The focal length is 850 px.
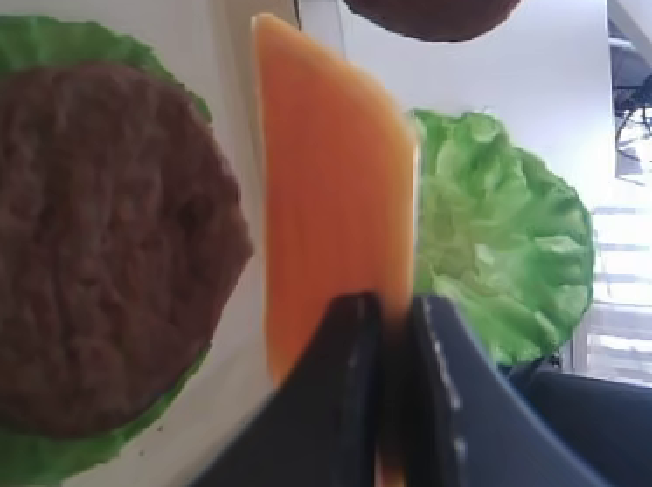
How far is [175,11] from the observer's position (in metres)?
0.275

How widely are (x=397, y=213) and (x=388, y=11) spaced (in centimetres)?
23.0

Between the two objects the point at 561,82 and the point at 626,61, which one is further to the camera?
the point at 626,61

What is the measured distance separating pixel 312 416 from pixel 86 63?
0.143 meters

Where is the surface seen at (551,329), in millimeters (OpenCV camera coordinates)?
(93, 35, 357)

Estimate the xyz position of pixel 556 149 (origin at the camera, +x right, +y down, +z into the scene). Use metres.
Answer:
(0.165, -0.067, 0.600)

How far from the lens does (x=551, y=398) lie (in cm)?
54.3

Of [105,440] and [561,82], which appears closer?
[105,440]

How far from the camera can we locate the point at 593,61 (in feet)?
2.156

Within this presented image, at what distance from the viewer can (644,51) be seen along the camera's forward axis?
1.068 meters

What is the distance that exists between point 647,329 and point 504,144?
3921mm

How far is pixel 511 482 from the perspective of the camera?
7.6 centimetres

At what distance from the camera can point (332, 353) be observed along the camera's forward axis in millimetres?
99

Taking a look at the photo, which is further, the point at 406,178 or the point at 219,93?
the point at 219,93

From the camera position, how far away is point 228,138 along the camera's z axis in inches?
11.91

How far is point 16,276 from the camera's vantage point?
0.193 metres

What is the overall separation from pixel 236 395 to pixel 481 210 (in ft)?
0.394

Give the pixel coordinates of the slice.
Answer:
[331,189]
